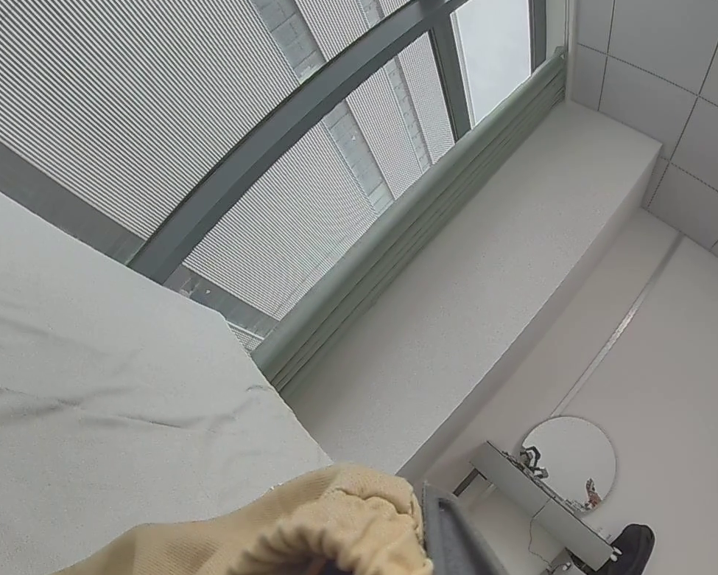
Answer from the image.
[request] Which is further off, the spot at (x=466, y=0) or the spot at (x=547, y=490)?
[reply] The spot at (x=547, y=490).
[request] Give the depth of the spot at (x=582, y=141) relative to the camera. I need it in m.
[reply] 2.18 metres.
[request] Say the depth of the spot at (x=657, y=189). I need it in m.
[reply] 2.26 metres.
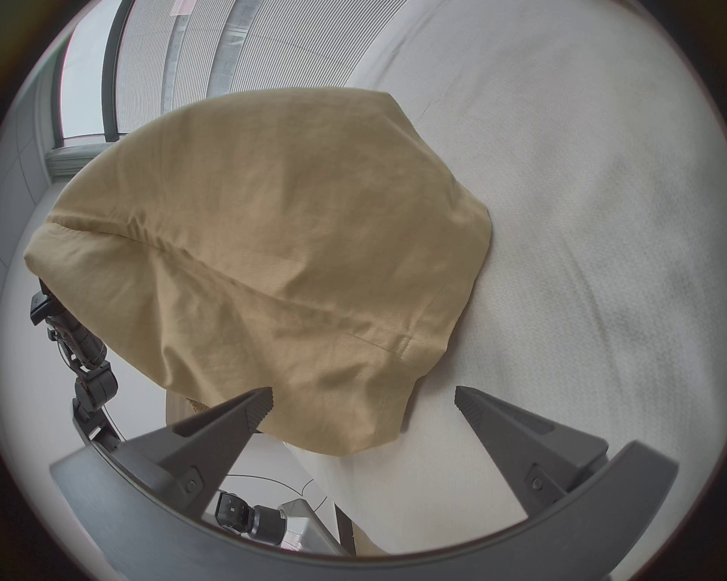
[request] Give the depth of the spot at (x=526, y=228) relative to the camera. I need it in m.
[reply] 0.08 metres.
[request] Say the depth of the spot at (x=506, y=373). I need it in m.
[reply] 0.08 metres.
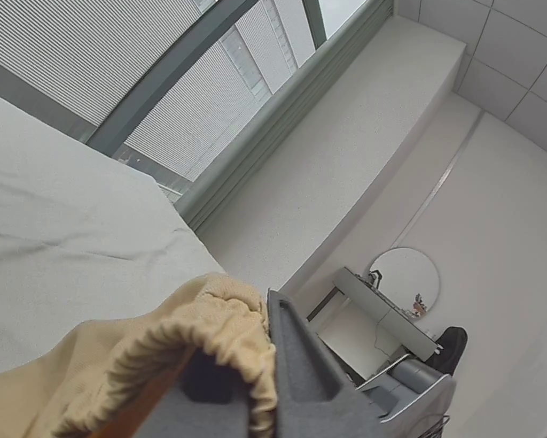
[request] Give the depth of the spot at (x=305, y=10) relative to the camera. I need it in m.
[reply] 1.56 metres.
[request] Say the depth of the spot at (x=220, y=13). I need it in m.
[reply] 1.16 metres.
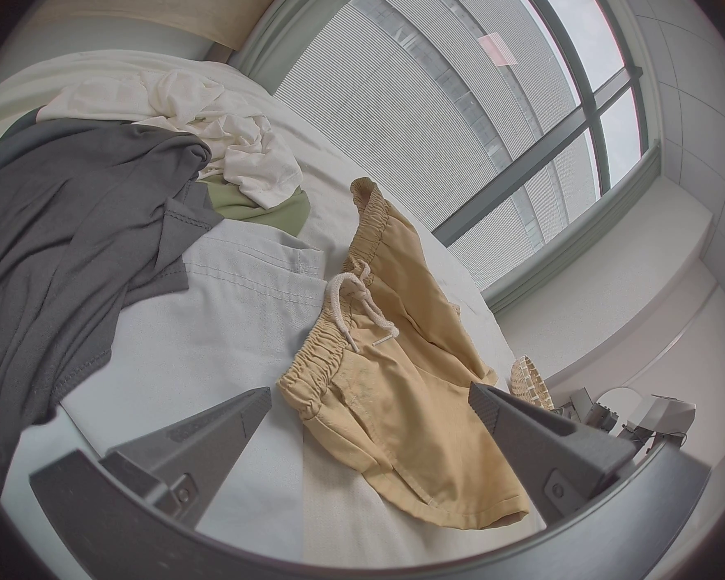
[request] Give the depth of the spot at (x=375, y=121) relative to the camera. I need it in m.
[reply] 0.94 metres.
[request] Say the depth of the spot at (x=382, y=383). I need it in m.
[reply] 0.17 metres.
